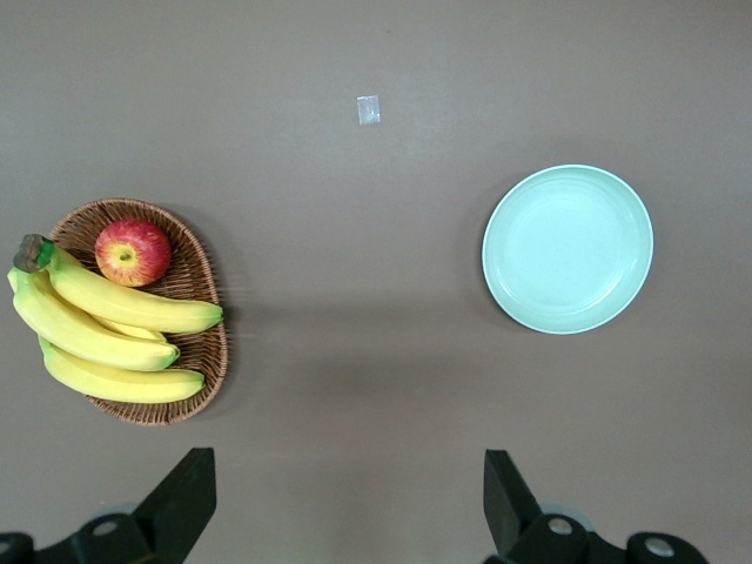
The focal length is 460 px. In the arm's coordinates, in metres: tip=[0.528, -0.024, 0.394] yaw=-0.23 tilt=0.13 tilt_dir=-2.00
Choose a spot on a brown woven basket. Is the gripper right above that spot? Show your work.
Brown woven basket: at (200, 295)
Where the gripper would land: (379, 270)
Error right in the picture ≈ -0.212 m
Error up in the picture ≈ -0.024 m
Picture right, in the arm's axes = (cos(yaw), sin(yaw)) = (cos(-0.23), sin(-0.23)) = (0.974, -0.228)
Picture up, in the arm's axes = (-sin(yaw), cos(yaw)) = (0.228, 0.974)
Move = error right * picture right + error up * picture up = -0.212 * (0.974, -0.228) + (-0.024) * (0.228, 0.974) = (-0.212, 0.025) m
Goal = tip + move = (0.528, -0.024) + (-0.212, 0.025) = (0.316, 0.001) m
Distance to move = sqrt((-0.212)^2 + 0.025^2) = 0.213 m
Lined up (within 0.02 m)? 0.213 >= 0.02, so no
